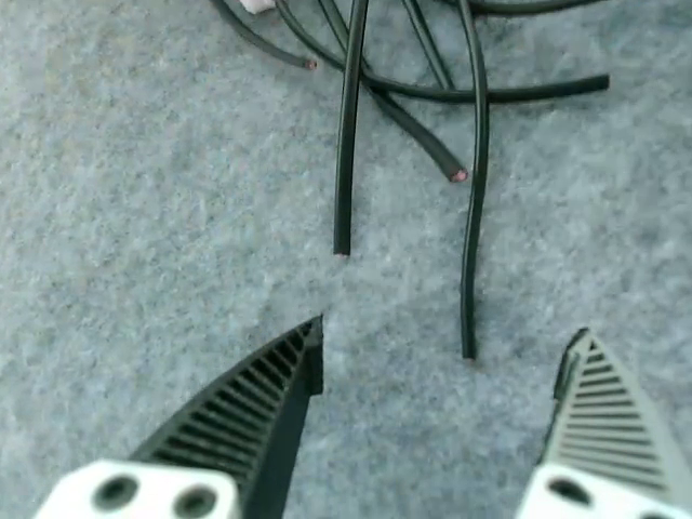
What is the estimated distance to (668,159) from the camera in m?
0.128

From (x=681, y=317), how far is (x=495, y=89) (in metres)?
0.079

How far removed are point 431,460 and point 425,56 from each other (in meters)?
0.122

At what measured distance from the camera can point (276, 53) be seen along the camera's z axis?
0.586ft

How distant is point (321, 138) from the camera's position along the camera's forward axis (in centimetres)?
16.3

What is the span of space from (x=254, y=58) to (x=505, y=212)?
109mm

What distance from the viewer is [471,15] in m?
0.155

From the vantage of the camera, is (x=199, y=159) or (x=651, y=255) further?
(x=199, y=159)

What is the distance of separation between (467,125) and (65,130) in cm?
16.3

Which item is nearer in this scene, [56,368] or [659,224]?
[659,224]

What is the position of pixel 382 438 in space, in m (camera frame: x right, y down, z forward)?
(0.010, 0.048, 0.131)

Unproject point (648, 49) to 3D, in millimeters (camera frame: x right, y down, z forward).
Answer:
(85, -59, 137)

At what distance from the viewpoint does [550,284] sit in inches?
5.06

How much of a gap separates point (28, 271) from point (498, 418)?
176 mm

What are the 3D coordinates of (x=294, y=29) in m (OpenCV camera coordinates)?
(-0.018, -0.083, 0.178)

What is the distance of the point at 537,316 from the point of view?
128 millimetres

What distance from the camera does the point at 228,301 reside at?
0.157 meters

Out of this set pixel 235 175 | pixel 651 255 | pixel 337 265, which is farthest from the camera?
pixel 235 175

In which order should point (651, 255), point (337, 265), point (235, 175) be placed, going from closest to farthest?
point (651, 255) → point (337, 265) → point (235, 175)

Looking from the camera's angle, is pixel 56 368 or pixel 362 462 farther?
pixel 56 368

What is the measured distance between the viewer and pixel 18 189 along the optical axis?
0.203 metres

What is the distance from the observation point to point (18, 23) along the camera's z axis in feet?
0.777
